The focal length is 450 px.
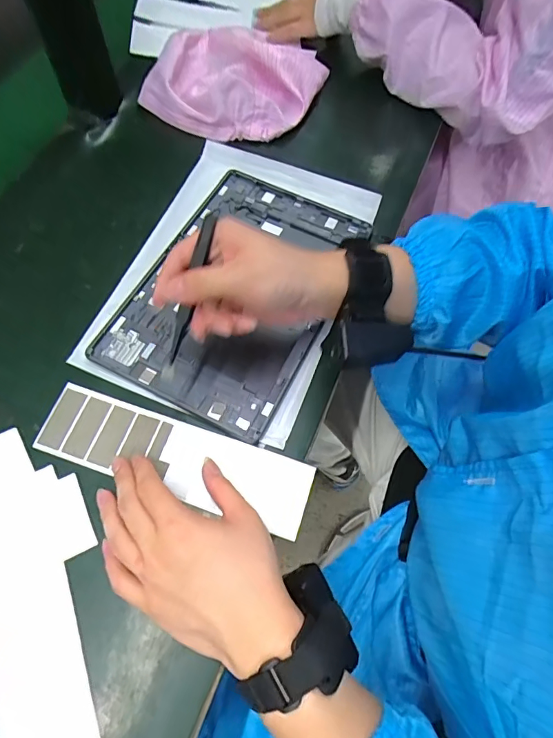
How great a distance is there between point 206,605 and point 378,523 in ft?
0.77

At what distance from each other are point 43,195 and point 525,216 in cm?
46.0

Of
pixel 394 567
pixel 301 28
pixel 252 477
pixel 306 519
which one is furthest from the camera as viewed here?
pixel 306 519

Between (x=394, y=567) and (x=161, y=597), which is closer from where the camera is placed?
(x=161, y=597)

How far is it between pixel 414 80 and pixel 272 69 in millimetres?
168

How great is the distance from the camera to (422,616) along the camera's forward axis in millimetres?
335

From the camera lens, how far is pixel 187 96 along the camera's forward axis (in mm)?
509

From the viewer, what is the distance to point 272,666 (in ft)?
0.84

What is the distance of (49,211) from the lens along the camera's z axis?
18.28 inches

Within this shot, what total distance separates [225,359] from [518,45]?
42.7cm

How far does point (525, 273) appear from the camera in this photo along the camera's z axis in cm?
34.5

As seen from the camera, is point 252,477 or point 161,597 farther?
point 252,477

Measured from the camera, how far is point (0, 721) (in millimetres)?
279

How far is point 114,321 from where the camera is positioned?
404mm

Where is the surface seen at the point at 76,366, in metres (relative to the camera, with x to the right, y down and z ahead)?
(-0.171, -0.002, 0.385)

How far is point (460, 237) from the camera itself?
0.35 m

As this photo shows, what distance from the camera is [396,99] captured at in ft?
1.83

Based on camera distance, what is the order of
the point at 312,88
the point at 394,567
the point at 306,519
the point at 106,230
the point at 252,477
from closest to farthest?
the point at 252,477, the point at 394,567, the point at 106,230, the point at 312,88, the point at 306,519

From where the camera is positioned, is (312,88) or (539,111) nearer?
(539,111)

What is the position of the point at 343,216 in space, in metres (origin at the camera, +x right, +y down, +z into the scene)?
(0.069, -0.157, 0.462)

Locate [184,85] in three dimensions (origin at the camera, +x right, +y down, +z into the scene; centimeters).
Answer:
(-11.0, -34.0, 53.8)

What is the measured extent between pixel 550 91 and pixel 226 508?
523 mm

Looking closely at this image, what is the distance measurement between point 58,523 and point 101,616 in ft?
0.24
